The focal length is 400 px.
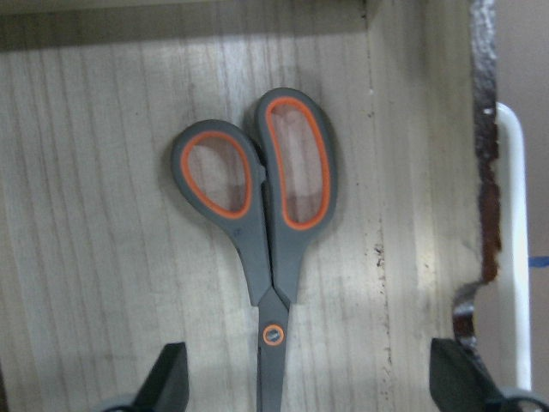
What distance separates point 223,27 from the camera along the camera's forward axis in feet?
0.623

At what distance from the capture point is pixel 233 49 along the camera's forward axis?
19.2 cm

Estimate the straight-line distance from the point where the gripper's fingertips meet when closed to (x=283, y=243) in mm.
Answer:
54

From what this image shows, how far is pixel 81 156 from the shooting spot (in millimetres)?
190

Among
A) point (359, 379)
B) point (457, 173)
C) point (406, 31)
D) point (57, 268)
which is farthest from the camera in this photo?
point (359, 379)

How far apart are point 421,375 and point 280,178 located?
0.385 ft

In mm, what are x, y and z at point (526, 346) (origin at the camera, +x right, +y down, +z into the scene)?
(115, 65, 183)

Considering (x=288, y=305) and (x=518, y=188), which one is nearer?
(x=518, y=188)

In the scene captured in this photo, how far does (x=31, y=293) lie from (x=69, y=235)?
0.111 feet

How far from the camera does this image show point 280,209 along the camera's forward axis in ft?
0.640

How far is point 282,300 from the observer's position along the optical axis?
0.202 metres

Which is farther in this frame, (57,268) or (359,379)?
(359,379)

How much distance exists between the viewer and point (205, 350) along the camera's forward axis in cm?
20.6

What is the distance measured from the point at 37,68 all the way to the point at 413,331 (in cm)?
21.4

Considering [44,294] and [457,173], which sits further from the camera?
[44,294]

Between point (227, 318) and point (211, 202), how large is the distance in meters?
0.061

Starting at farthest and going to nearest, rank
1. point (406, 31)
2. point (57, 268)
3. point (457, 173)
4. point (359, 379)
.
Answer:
point (359, 379) → point (57, 268) → point (406, 31) → point (457, 173)

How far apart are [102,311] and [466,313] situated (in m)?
0.167

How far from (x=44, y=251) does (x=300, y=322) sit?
13.2 cm

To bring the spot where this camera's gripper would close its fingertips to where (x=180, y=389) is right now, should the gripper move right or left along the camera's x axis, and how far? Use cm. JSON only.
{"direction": "left", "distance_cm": 4.4}

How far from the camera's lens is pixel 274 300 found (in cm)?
20.1

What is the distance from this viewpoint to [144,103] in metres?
0.190

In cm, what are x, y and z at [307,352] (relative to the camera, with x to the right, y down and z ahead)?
(1.7, 7.8, 21.2)

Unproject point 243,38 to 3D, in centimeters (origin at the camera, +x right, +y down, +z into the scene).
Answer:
(-1.6, -8.1, 19.2)

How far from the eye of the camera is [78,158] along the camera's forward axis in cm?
19.0

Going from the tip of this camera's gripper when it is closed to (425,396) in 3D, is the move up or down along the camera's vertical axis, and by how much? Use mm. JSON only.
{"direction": "down", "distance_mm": 34}

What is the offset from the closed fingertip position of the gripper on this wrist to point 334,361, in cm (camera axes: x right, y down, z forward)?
(2.0, 2.6, 5.4)
